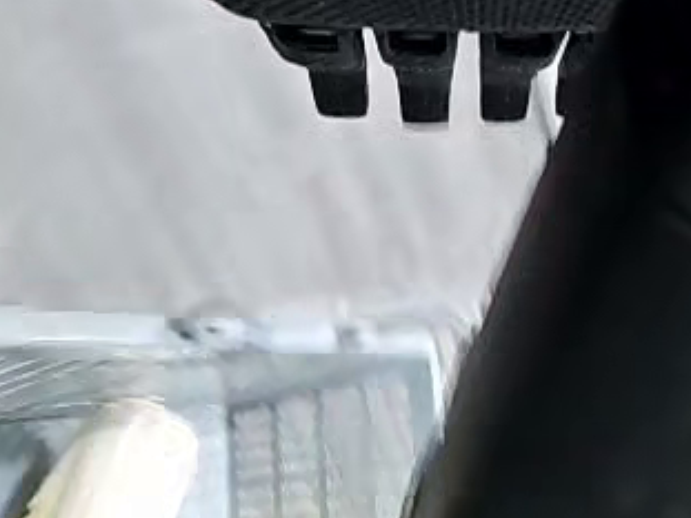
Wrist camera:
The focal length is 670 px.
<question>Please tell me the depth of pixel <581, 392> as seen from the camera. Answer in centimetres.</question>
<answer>Looks like 6.1 centimetres.</answer>
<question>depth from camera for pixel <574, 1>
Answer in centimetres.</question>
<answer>6.7 centimetres.</answer>
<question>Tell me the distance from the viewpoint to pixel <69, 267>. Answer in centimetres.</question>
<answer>Pixel <69, 267> sits about 89.5 centimetres away.</answer>
